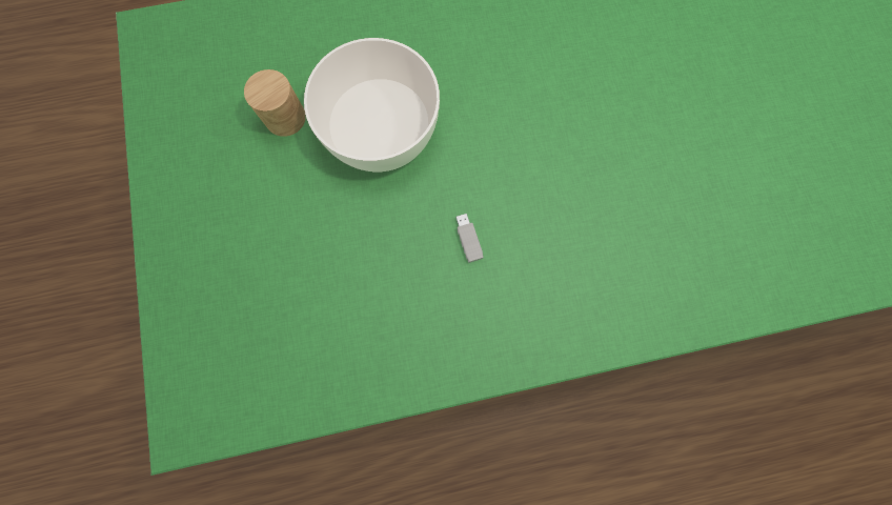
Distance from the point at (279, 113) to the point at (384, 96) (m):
0.120
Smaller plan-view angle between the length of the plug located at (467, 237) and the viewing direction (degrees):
19
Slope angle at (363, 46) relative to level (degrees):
86
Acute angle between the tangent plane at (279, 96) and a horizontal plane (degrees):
0
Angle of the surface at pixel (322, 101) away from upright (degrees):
13
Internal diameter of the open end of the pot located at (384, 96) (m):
0.133
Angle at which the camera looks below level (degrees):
78
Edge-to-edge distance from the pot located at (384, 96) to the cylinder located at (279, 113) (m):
0.017
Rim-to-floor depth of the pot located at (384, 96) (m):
0.055
